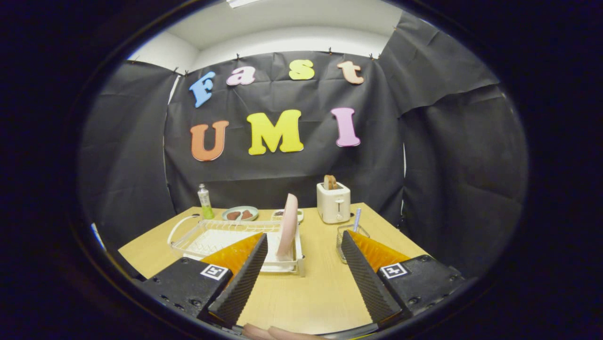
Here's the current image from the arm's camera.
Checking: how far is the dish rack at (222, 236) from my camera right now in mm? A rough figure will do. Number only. 473
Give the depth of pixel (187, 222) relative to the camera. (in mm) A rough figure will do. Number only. 570
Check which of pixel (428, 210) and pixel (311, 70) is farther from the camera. pixel (311, 70)
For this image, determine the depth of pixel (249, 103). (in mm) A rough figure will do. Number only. 865
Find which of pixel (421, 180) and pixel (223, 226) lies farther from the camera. pixel (421, 180)
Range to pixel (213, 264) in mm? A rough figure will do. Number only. 71
